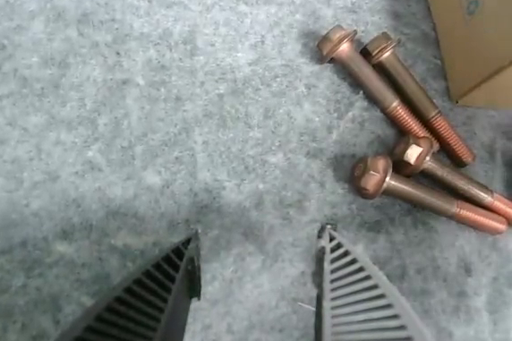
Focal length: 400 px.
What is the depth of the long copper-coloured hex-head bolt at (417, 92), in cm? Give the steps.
Physical size ≈ 7.4 cm
Endpoints: (372, 38), (474, 159)
Size in the image = sqrt((474 - 372)^2 + (159 - 38)^2) = 158 px
Distance = focal length * physical size / size in the image = 400 * 7.4 / 158 = 18.7 cm
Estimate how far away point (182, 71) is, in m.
0.183
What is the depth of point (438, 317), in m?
0.165
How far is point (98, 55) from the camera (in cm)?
17.8
